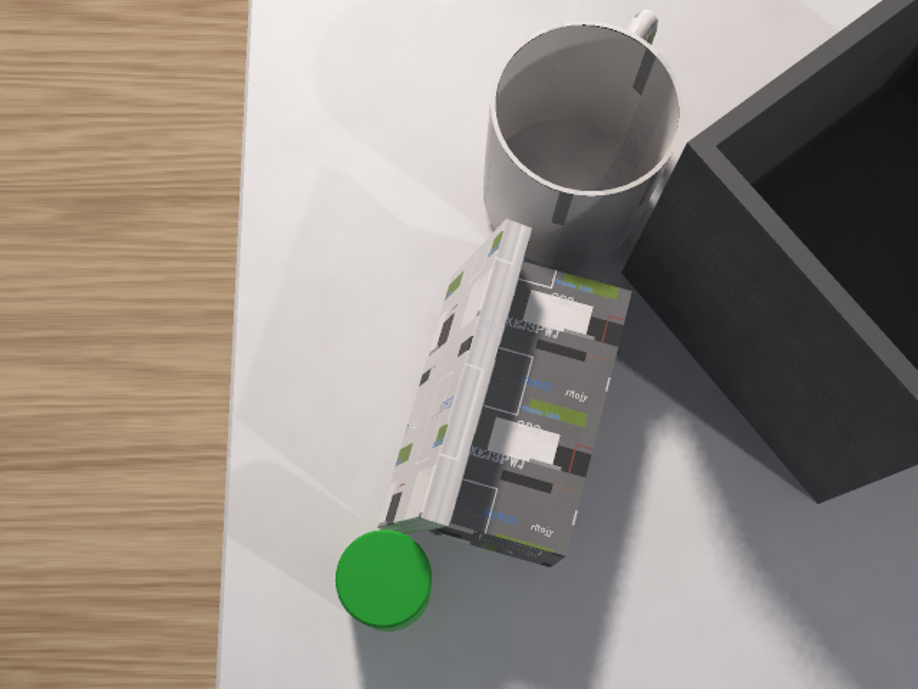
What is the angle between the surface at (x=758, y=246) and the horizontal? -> 90°
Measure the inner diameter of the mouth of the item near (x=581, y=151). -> 7.5 cm
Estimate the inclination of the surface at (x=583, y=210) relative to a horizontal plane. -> 90°
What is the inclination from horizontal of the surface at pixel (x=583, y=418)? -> 0°
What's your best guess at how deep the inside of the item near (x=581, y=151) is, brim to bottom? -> 8.2 cm
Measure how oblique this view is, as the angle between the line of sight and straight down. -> 16°
